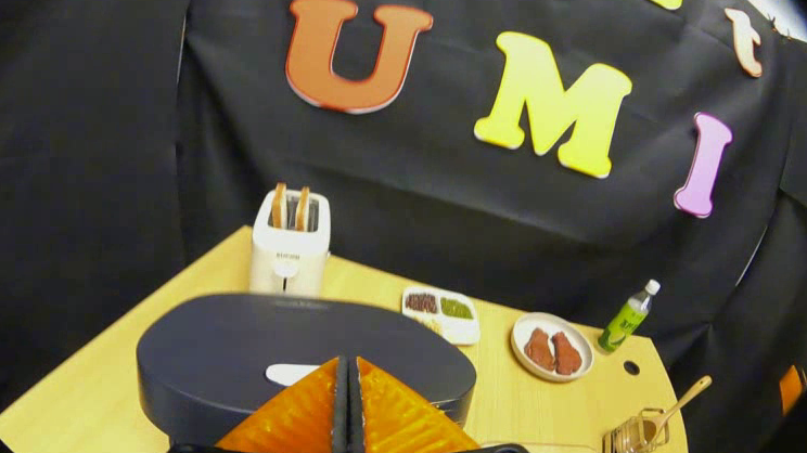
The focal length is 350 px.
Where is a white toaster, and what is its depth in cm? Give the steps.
Location: (290, 245)
Opposite edges: (251, 237), (328, 243)
Apparent span = √((328 − 251)² + (243 − 237)²) = 77 px
Actual span ≈ 11.2 cm
Depth = focal length × actual span ÷ apparent span = 350 × 11.2 ÷ 77 = 50.9 cm
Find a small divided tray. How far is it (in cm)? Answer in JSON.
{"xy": [440, 312], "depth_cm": 61.6}
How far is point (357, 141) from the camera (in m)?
0.711
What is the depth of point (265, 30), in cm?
62.6
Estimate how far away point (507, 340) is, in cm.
57.7
